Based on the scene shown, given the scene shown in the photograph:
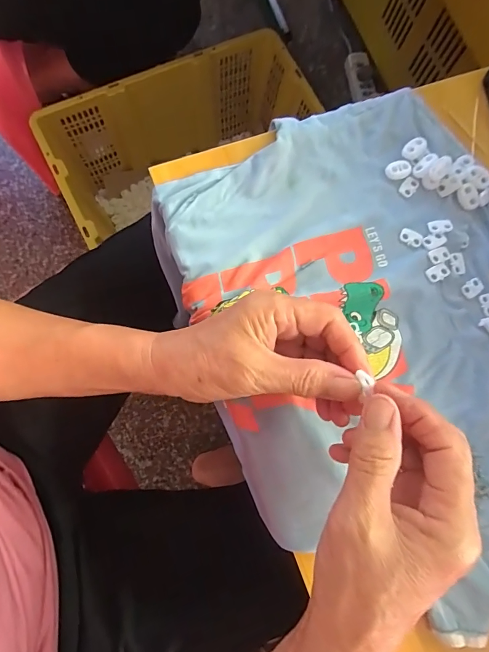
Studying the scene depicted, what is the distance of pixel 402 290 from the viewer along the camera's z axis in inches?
11.52

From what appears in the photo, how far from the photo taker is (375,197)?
0.316 meters

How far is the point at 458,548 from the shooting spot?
0.164 meters

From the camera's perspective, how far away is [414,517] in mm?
178

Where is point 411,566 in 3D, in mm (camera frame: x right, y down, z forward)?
(75, 108, 166)

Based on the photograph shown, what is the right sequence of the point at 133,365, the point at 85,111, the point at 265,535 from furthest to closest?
1. the point at 85,111
2. the point at 265,535
3. the point at 133,365

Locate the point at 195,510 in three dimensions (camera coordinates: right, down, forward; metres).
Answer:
(-0.054, 0.202, 0.406)

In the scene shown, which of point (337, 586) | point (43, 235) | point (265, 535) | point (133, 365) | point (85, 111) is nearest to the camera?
point (337, 586)

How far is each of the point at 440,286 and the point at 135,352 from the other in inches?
9.57

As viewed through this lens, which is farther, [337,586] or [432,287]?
[432,287]

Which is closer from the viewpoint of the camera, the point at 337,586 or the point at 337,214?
the point at 337,586

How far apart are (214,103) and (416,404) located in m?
0.747

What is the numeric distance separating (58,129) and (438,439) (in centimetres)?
75.6

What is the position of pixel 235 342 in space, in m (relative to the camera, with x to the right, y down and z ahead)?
(-0.005, 0.010, 0.218)

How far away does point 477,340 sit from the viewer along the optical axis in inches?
11.58

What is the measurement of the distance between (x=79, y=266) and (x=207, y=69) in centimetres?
51.0

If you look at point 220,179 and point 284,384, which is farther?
point 220,179

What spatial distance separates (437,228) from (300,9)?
1.057m

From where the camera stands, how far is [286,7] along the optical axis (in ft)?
3.379

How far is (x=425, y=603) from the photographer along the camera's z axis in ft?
0.550

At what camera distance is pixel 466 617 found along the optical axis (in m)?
0.248

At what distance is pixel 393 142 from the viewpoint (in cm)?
32.2

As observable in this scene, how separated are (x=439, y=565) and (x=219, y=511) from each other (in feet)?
0.916
